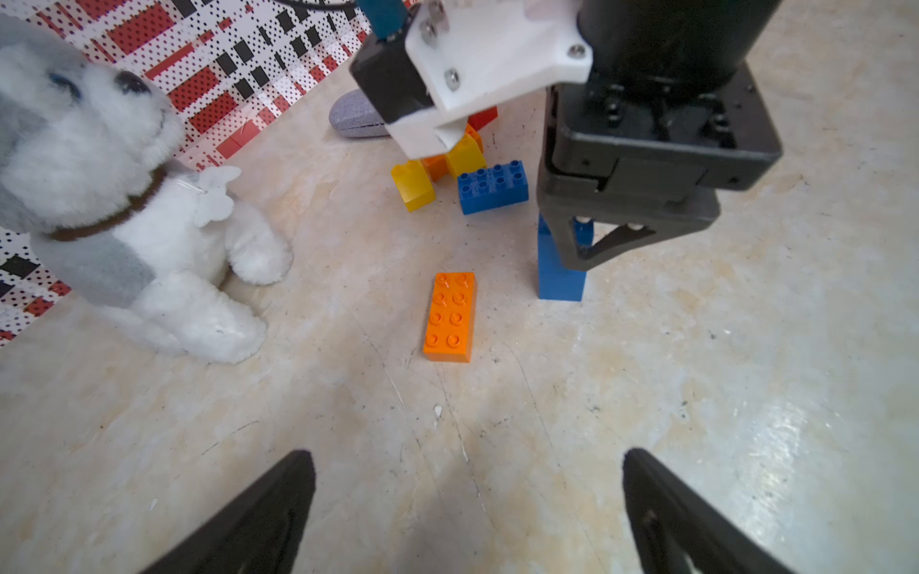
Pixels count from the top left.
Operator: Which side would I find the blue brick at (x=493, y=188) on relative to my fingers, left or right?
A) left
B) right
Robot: B)
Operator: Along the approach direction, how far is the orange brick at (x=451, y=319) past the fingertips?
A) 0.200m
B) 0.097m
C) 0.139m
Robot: C)
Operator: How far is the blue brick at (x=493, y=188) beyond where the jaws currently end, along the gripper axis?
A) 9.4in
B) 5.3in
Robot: A)
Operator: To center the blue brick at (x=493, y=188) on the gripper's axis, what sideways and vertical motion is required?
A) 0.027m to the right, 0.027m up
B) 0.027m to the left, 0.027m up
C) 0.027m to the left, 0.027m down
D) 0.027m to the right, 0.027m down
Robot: A)
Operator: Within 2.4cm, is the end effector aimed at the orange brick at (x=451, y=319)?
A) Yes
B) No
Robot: B)
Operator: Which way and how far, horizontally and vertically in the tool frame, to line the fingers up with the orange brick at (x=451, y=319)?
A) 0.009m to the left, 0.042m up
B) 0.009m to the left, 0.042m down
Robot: B)
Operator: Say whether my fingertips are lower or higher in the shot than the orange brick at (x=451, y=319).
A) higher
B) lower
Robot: B)
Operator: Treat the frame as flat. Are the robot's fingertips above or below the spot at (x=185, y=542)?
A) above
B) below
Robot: A)
